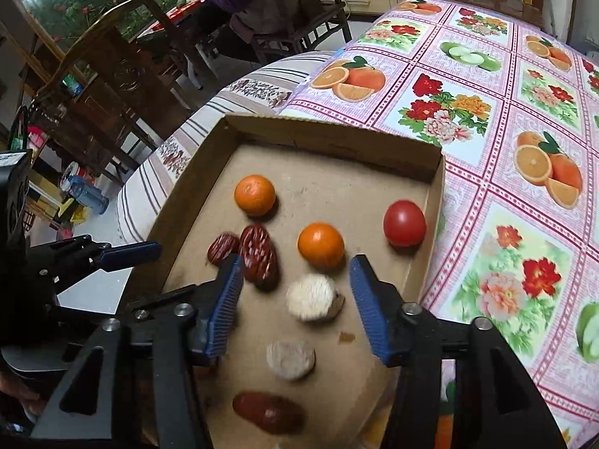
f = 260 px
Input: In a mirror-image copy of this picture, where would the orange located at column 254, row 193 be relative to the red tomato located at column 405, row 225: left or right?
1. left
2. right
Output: 2.
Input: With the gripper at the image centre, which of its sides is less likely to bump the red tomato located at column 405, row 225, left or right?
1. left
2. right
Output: 1.
